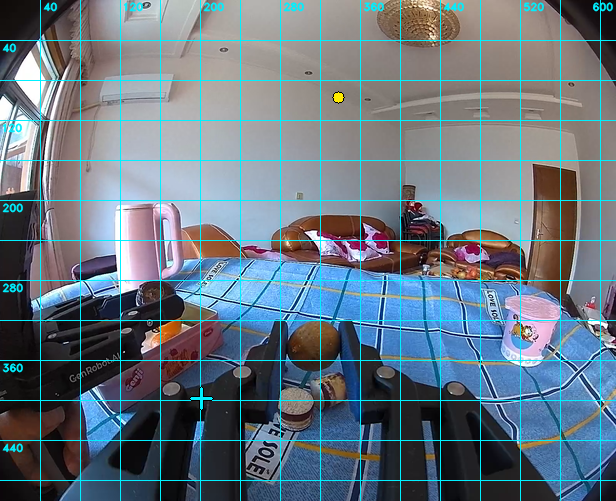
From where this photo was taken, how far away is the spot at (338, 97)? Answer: 115.6 inches.
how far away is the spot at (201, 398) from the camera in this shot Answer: 2.5 inches.
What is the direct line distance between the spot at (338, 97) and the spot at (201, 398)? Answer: 153.9 inches.
